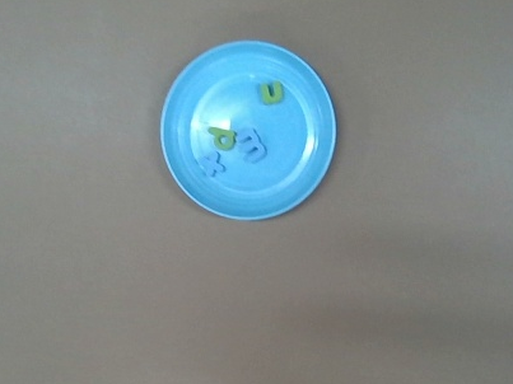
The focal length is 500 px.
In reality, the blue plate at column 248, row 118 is 19.9 centimetres wide.
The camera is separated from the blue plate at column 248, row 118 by 57.7 centimetres.
